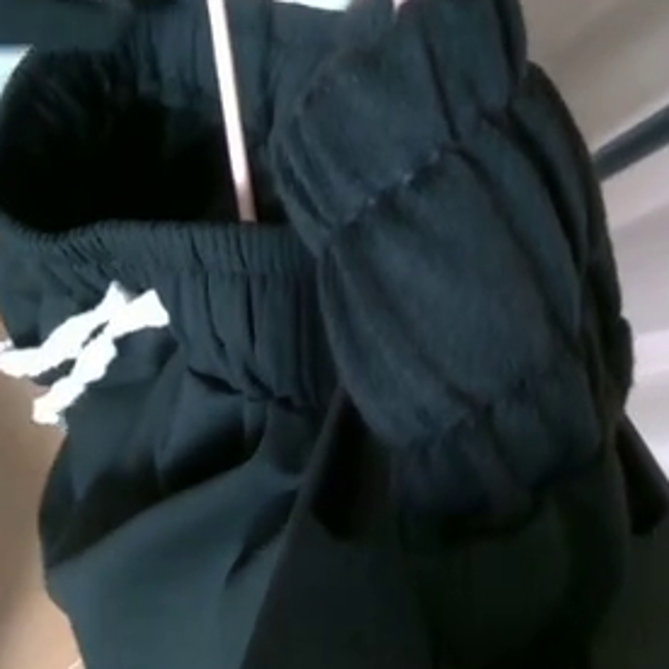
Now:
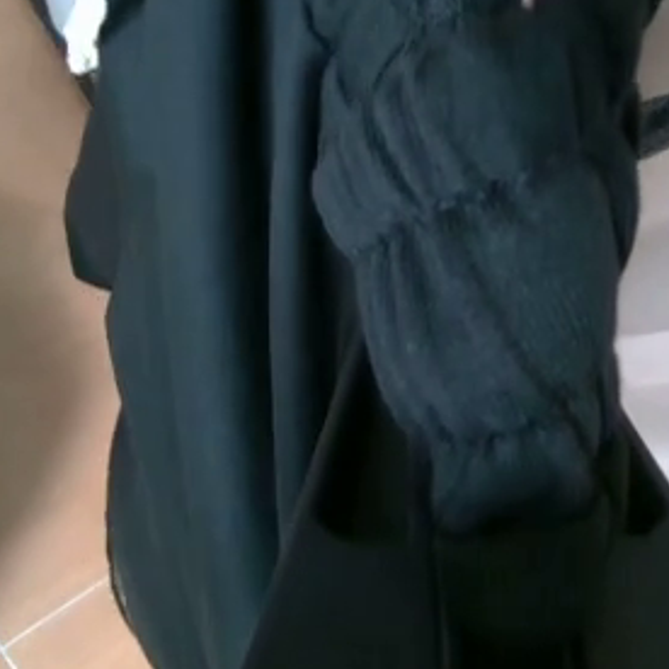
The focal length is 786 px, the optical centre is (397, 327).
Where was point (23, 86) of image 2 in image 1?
out of view
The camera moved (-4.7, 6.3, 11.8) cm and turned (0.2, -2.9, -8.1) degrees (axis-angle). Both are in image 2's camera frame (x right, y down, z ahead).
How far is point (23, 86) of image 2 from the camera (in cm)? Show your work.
In image 1: out of view, so can't triangulate
Estimated depth ≈ 112.5 cm
